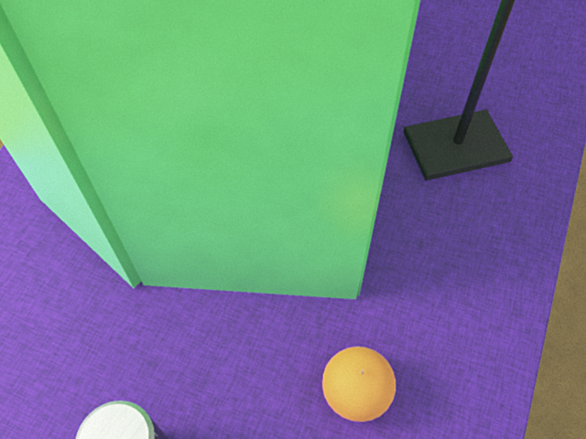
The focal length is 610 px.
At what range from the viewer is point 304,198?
0.525 meters

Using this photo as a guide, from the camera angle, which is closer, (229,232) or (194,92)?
(194,92)

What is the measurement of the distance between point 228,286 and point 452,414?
10.80 inches

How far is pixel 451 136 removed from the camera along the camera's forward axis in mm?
798

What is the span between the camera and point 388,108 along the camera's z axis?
421 mm

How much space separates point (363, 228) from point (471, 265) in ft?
0.711

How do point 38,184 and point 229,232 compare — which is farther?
point 38,184

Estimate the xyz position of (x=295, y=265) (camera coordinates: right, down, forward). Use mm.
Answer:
(2, 48, 636)

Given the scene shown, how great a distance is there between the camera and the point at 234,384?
0.647 meters

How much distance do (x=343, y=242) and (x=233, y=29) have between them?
0.886 ft

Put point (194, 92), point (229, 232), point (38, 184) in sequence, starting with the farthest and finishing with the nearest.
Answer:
point (38, 184)
point (229, 232)
point (194, 92)

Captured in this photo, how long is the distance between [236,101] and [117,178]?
15.3 centimetres

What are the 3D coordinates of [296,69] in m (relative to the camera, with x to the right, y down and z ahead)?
(0.002, -0.097, 0.395)

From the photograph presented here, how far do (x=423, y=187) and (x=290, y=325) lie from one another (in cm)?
24.8

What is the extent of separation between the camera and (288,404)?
2.085 feet

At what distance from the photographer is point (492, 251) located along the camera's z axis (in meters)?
0.727

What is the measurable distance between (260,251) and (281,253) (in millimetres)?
21

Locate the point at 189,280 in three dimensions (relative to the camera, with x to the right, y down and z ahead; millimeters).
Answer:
(-116, 69, 686)

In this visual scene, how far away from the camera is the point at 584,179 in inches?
74.73

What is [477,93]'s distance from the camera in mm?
711

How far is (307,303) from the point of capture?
69.5cm

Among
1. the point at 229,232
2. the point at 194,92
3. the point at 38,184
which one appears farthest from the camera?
the point at 38,184
